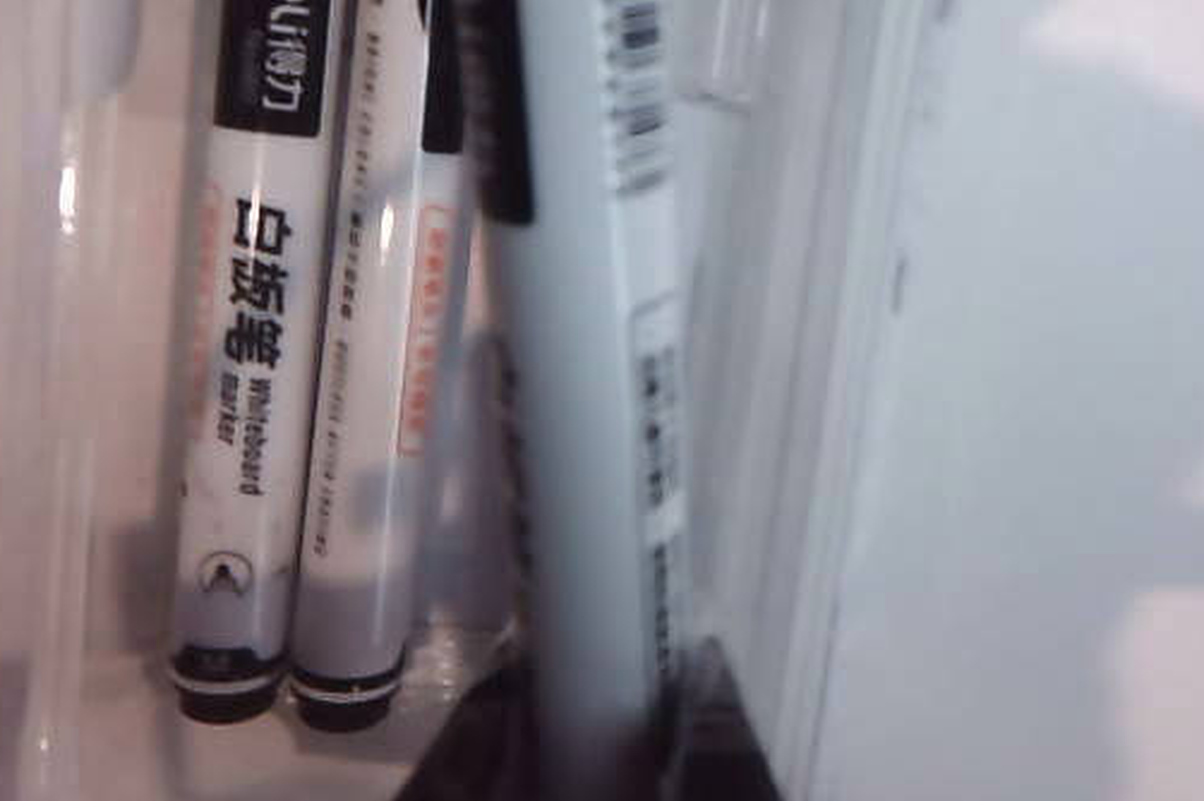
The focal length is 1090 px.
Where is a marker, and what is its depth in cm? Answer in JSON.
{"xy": [265, 205], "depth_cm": 13.6}
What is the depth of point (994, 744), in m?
0.169
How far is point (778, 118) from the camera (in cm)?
15.1
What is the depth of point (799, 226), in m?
0.153
